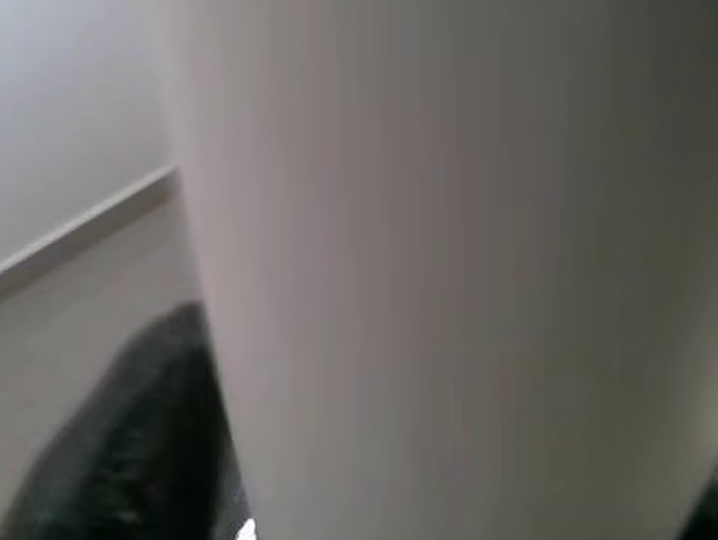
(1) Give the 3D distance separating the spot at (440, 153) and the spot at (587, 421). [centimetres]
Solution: 2.8 cm
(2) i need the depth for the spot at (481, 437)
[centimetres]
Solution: 5.6 cm
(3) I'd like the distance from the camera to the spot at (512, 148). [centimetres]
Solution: 4.0 cm
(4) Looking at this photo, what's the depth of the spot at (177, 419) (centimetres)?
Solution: 6.8 cm
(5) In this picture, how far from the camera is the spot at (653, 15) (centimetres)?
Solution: 3.7 cm
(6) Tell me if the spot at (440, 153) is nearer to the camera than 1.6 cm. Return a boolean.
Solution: False
